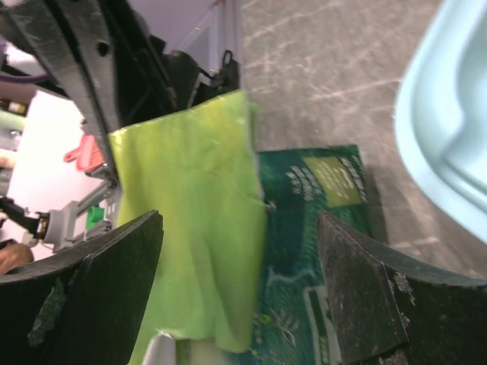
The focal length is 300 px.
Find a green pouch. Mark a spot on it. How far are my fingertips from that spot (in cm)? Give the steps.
Where the fingertips would meet: pixel (238, 218), depth: about 14.9 cm
Green pouch: pixel (186, 165), depth: about 16.0 cm
Forward = object depth - fingertip depth = 16.0 - 14.9 = 1.1 cm
Right of the fingertips: about -2.8 cm
Down from the fingertips: about -2.7 cm
Distance = sqrt(forward^2 + right^2 + down^2) = sqrt(1.1^2 + (-2.8)^2 + (-2.7)^2) = 4.0 cm
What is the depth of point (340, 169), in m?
0.232
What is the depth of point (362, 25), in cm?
34.9
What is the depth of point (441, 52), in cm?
16.6
